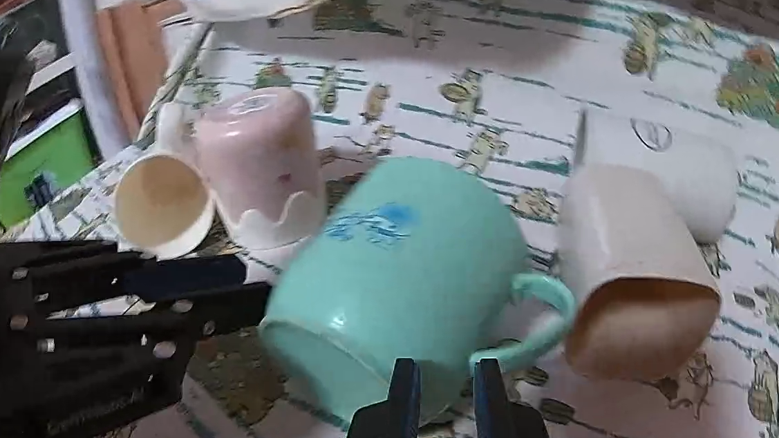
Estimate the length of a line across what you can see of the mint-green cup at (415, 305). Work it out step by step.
True size ≈ 11.1 cm
Opposite edges: (319, 402), (509, 212)
Size in the image = √((509 - 319)² + (402 - 212)²) = 269 px
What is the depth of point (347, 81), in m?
0.403
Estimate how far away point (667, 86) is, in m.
0.274
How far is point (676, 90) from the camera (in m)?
0.272
